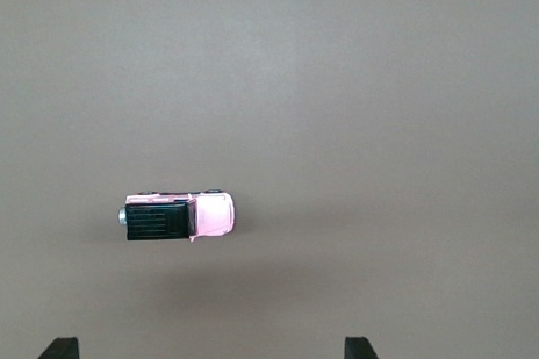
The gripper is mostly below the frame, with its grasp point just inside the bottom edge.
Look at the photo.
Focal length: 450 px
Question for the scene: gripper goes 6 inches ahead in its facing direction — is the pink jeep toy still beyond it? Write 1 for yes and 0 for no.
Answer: 1
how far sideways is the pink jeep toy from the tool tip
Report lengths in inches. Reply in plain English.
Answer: 3.5 inches to the left.
